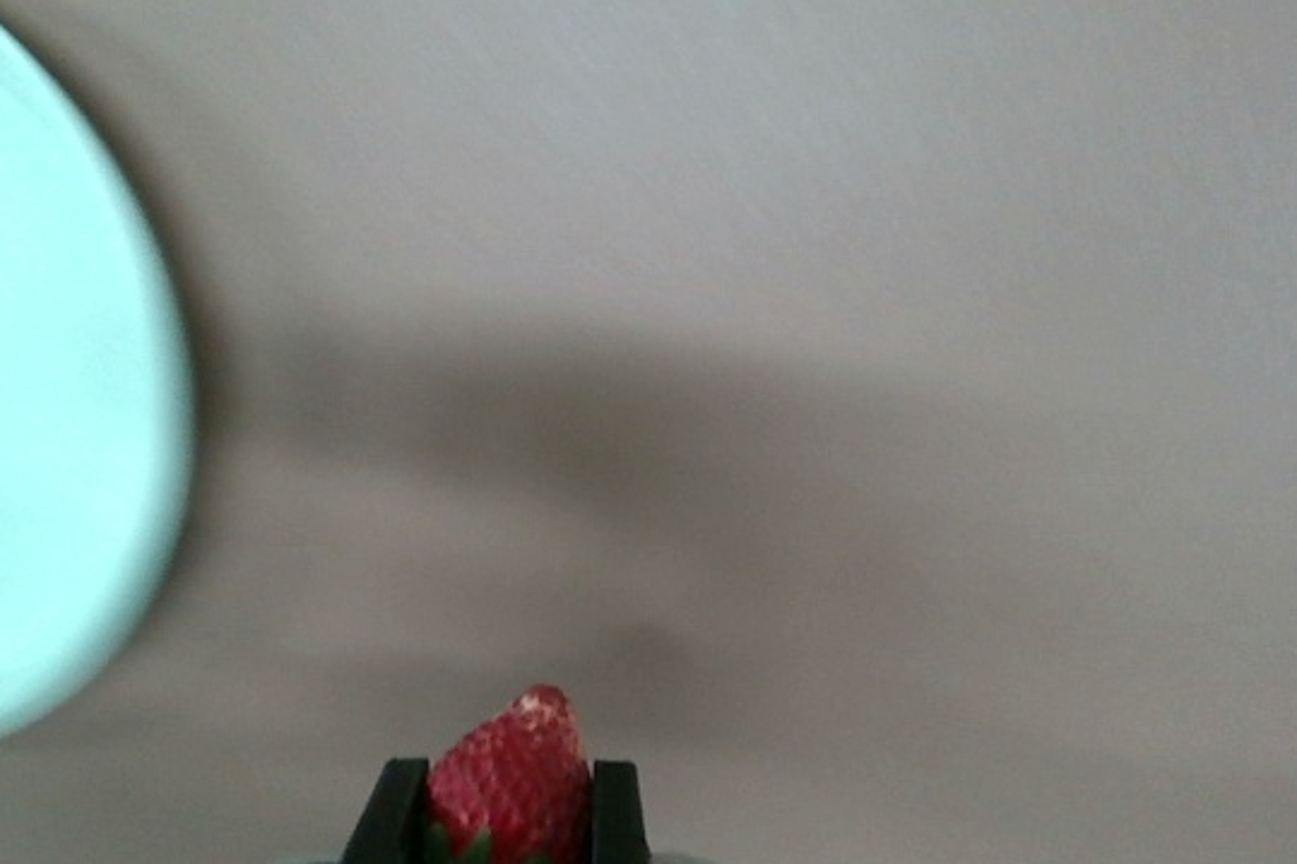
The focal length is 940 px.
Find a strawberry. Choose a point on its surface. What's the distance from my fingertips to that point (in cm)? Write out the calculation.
Where the fingertips would meet: at (507, 815), depth ≈ 16.4 cm
Strawberry: at (511, 809), depth ≈ 13.8 cm
Forward = object depth − fingertip depth = 13.8 − 16.4 = -2.6 cm
Right of the fingertips ≈ 0.2 cm
Down from the fingertips ≈ -1.1 cm
Straight-line distance = √(forward² + right² + down²) = √((-2.6)² + 0.2² + (-1.1)²) = 2.8 cm
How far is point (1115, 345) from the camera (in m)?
0.21
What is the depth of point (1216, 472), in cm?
21.6
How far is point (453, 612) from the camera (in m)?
0.24
